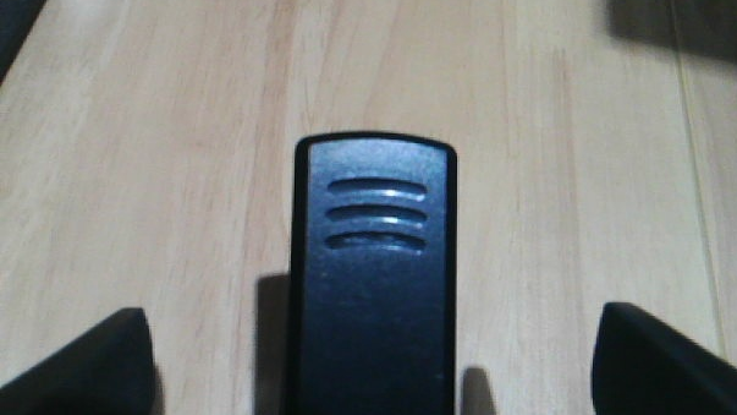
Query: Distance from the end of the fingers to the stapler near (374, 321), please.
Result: 0.013 metres.
